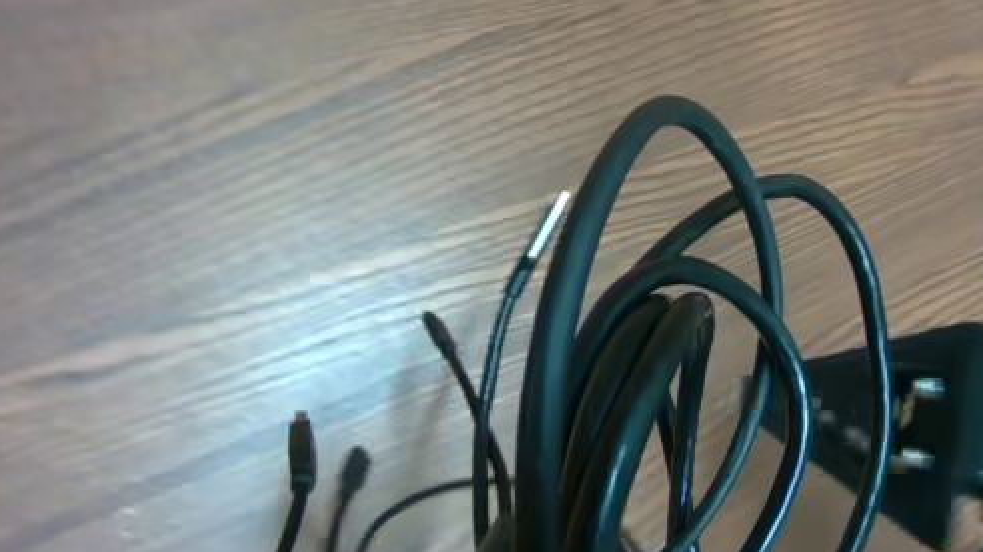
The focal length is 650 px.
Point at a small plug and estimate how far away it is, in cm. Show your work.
Location: (301, 429)
Edges: (302, 413), (302, 493)
Span in pixels = 493 - 413 = 80 px
True span: about 4.3 cm
Depth = focal length * true span / span in pixels = 650 * 4.3 / 80 = 34.9 cm
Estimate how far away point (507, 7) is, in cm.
44.6
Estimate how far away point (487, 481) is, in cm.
38.1
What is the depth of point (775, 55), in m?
0.521
